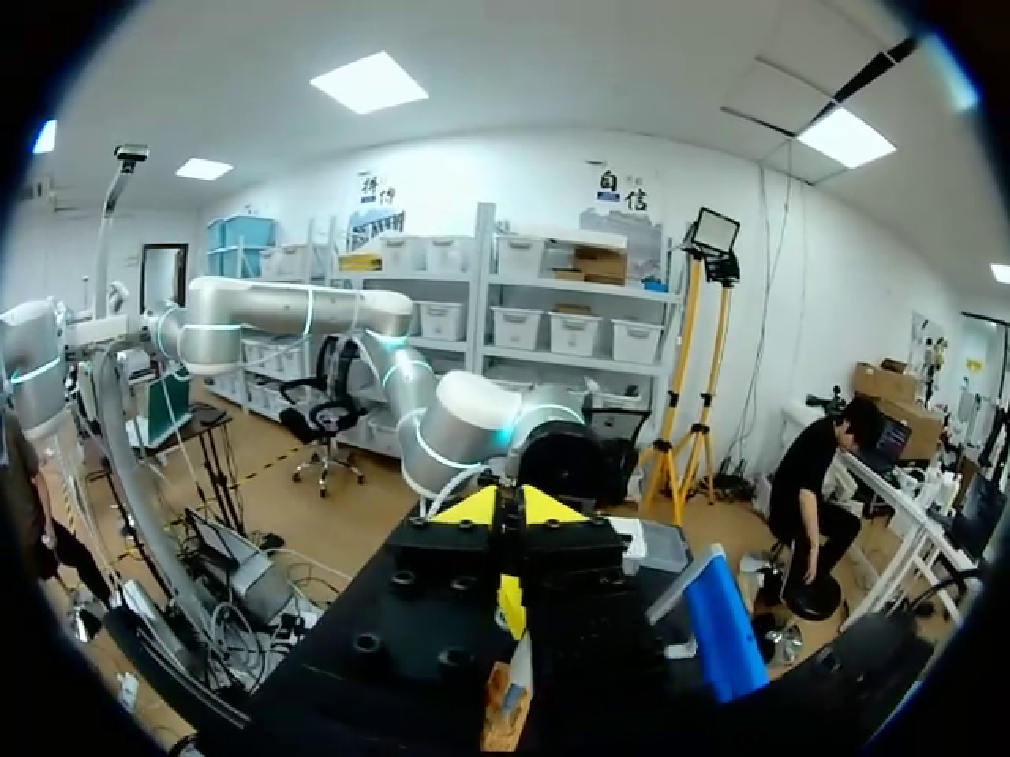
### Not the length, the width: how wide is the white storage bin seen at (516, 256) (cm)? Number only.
25.8

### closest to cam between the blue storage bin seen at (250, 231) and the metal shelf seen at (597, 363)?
metal shelf

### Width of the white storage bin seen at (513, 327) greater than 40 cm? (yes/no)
no

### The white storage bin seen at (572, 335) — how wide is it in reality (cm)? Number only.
24.7

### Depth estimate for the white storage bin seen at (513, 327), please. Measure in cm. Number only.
187.2

